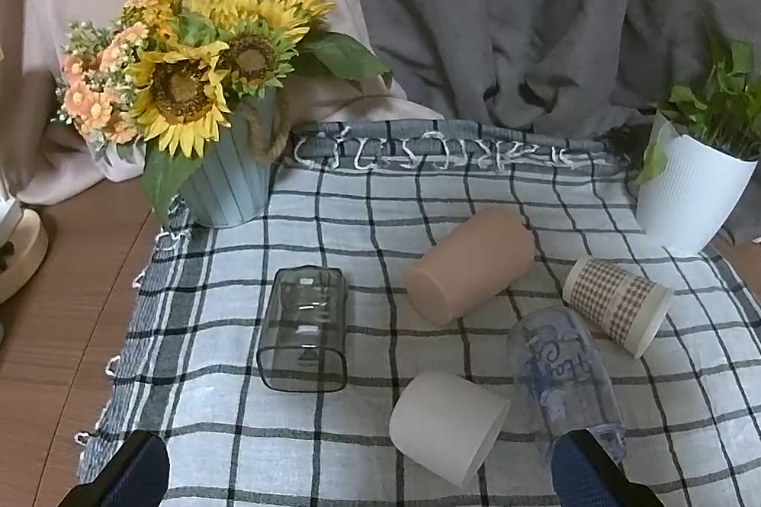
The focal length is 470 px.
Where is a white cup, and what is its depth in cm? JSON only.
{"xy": [447, 428], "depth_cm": 28.4}
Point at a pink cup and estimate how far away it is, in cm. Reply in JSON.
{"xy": [468, 265], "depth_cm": 39.1}
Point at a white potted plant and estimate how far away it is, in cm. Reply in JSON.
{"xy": [697, 187], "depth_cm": 41.7}
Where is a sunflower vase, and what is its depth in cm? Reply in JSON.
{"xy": [220, 164], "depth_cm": 44.7}
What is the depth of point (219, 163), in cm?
44.6
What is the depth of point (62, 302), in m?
0.45
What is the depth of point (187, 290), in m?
0.45
